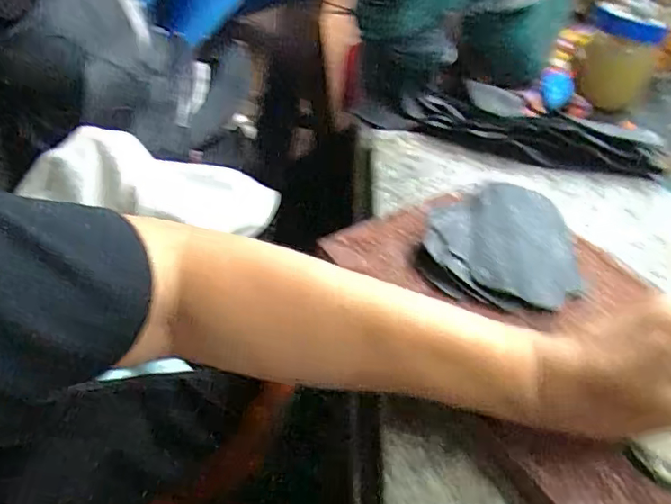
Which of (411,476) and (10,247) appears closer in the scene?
(10,247)

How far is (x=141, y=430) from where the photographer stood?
1.709ft

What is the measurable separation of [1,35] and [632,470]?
0.766 meters

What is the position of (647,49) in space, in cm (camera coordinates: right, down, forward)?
(35.0, -22.8, 61.6)

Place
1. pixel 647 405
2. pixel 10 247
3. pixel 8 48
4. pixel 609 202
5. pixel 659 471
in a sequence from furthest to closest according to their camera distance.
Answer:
pixel 8 48 > pixel 609 202 > pixel 659 471 > pixel 647 405 > pixel 10 247

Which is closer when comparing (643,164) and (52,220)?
(52,220)

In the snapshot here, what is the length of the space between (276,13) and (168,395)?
3.162 feet

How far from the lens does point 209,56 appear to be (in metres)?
0.941

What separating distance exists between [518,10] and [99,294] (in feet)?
1.851

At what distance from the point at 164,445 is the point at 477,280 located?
1.130 ft

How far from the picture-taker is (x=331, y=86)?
1.365m

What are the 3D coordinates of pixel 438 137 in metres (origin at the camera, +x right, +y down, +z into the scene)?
(0.102, -0.113, 0.541)

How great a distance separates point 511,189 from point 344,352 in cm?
21.3

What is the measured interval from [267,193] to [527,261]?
37.1 cm

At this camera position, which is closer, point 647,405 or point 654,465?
point 647,405

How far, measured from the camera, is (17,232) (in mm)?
237

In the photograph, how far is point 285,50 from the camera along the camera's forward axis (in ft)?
4.401

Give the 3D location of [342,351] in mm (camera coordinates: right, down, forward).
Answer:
(4, 55, 302)

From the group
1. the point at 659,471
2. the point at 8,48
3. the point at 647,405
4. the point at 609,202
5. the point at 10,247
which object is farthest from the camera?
the point at 8,48

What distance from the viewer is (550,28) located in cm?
65.3

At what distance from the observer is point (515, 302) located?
1.171 feet

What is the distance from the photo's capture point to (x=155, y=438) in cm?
52.2

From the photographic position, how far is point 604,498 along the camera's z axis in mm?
274
